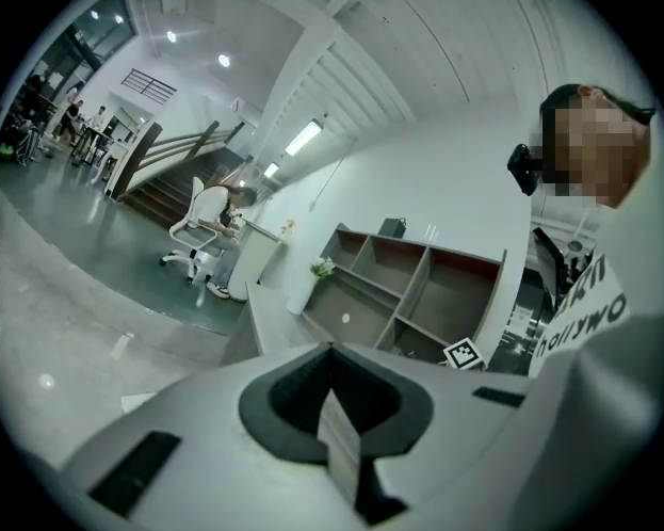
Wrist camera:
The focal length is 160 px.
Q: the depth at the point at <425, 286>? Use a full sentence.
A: In this image, the depth of the point at <425, 286> is roughly 602 millimeters.
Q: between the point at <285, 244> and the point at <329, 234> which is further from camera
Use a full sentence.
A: As for the point at <285, 244> and the point at <329, 234>, the farther away is the point at <285, 244>.
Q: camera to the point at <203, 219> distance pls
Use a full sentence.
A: The point at <203, 219> lies at roughly 1070 millimeters from the camera.
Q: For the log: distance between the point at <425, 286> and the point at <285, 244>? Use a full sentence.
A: Measured point to point, the point at <425, 286> and the point at <285, 244> are 1795 millimeters apart.
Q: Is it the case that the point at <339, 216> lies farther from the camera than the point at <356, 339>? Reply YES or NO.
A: YES
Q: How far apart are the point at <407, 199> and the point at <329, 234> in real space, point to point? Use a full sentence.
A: A straight line from the point at <407, 199> to the point at <329, 234> would be 697 millimeters long.
